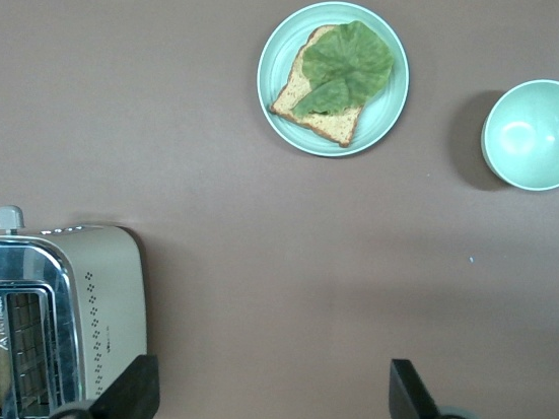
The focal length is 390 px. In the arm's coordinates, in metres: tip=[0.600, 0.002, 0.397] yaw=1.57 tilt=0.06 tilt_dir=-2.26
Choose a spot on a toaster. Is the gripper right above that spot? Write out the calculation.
Toaster: at (63, 290)
Spot straight below the gripper: (305, 260)
Gap right in the image ≈ -0.240 m
Gap up in the image ≈ -0.006 m
Image right, in the arm's axes = (cos(yaw), sin(yaw)) = (cos(1.57), sin(1.57)) = (0.001, 1.000)
Image up, in the arm's axes = (-sin(yaw), cos(yaw)) = (-1.000, 0.001)
Move = gap right × image right + gap up × image up = -0.240 × (0.001, 1.000) + (-0.006) × (-1.000, 0.001) = (0.006, -0.240) m
Target = tip + move = (0.600, 0.002) + (0.006, -0.240) = (0.606, -0.238) m
Distance to move = √(0.006² + (-0.240)²) = 0.240 m
Lined up (within 0.02 m)? 0.240 ≥ 0.02, so no
